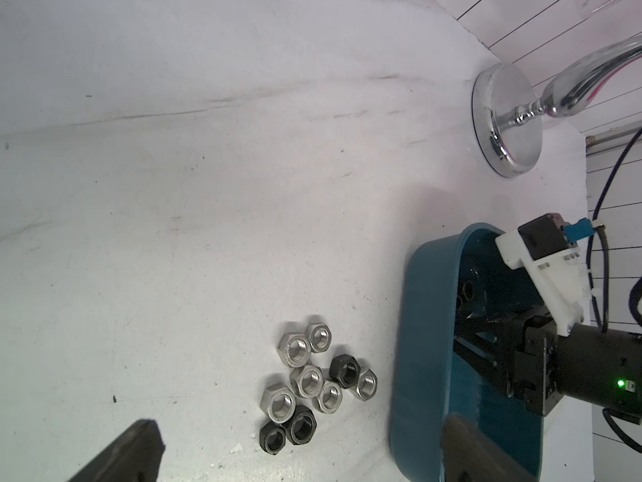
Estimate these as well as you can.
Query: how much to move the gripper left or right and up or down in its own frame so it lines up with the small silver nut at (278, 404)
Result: 0.8 cm to the left / 11.2 cm down
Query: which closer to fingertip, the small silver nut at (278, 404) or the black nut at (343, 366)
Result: The small silver nut
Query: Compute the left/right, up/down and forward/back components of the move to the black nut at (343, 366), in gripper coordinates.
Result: 4.9 cm to the right / 11.0 cm down / 13.2 cm forward
